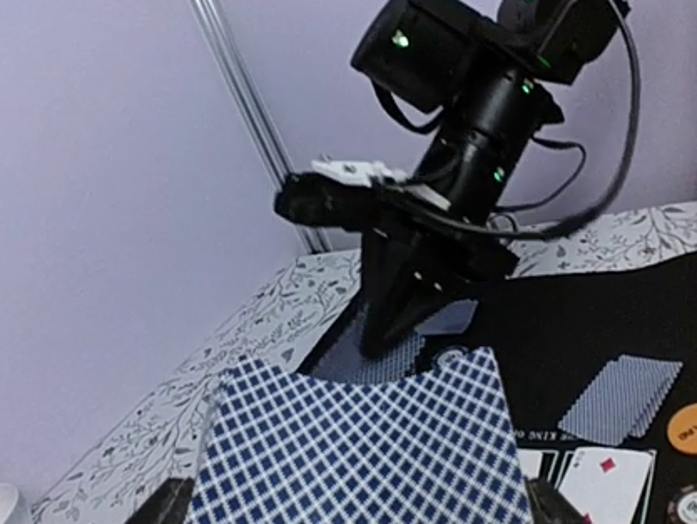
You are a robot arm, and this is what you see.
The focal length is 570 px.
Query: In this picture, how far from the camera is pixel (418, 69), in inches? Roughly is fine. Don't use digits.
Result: thirteen inches
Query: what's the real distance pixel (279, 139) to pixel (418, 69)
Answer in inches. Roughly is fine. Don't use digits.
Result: twenty-eight inches
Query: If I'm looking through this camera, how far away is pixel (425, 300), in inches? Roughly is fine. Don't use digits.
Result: fourteen inches
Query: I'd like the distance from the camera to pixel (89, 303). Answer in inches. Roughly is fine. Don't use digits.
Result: twenty-eight inches
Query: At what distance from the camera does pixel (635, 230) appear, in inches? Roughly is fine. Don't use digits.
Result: twenty-five inches
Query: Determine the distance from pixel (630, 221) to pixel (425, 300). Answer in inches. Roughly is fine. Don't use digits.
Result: seventeen inches
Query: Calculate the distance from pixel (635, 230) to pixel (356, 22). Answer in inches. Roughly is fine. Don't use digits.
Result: nineteen inches
